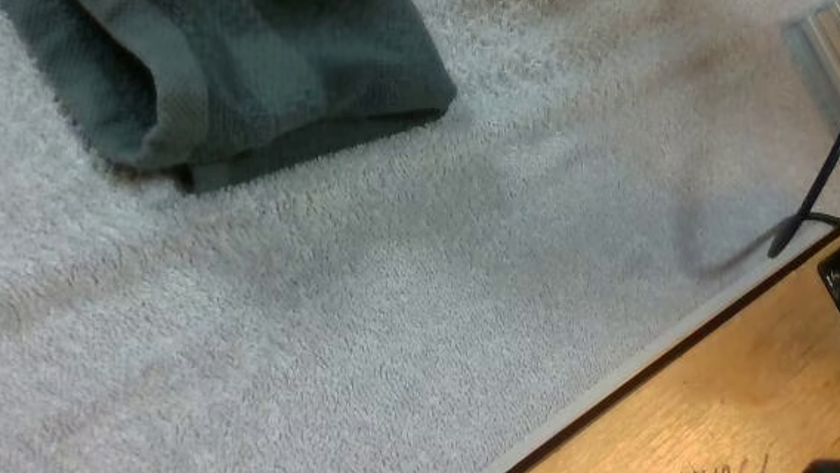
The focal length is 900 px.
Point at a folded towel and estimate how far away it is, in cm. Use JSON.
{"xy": [221, 43], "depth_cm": 33.4}
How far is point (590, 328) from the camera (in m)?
0.438
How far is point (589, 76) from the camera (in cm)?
48.2
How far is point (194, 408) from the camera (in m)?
0.328
